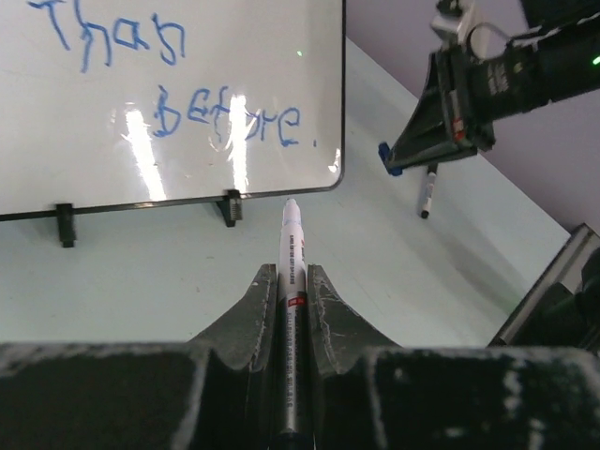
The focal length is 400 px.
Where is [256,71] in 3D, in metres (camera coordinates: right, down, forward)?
(-0.045, -0.158, 0.414)

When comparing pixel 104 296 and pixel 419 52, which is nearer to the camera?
pixel 104 296

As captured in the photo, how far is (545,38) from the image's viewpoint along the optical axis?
337 millimetres

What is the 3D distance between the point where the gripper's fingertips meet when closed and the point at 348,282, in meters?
0.298

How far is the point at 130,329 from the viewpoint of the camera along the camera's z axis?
12.99 inches

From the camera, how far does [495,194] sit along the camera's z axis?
0.662 meters

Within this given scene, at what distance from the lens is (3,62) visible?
0.311m

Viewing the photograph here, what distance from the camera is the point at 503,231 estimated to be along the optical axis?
60.5cm

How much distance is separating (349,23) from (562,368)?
3.133 feet

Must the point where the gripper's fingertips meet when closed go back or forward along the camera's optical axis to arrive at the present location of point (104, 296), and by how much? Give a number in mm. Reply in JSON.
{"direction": "forward", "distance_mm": 190}

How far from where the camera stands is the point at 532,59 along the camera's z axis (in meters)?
0.339

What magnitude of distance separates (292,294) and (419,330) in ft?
1.159

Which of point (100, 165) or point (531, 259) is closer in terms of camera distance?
point (100, 165)

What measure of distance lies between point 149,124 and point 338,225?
0.780 feet

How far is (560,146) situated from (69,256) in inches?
29.02

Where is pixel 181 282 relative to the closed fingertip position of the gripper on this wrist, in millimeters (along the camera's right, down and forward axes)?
(-108, 34, 222)

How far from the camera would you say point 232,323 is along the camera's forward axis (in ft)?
0.299

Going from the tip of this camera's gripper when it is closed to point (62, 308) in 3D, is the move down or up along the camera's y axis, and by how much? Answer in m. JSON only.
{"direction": "down", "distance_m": 0.048}

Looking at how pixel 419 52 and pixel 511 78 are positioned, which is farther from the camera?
pixel 419 52

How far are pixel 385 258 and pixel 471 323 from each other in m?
0.123

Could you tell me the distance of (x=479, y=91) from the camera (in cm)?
36.8

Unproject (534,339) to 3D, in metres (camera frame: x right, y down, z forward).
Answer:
(0.276, 0.135, 0.471)

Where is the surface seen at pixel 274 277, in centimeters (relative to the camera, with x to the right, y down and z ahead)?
(-0.8, 1.7, 12.7)

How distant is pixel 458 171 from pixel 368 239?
272 mm

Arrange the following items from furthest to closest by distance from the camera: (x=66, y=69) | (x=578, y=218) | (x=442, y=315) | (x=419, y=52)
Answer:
(x=419, y=52) > (x=578, y=218) > (x=442, y=315) > (x=66, y=69)

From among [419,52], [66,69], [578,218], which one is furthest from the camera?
[419,52]

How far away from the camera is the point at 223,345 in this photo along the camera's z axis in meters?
0.077
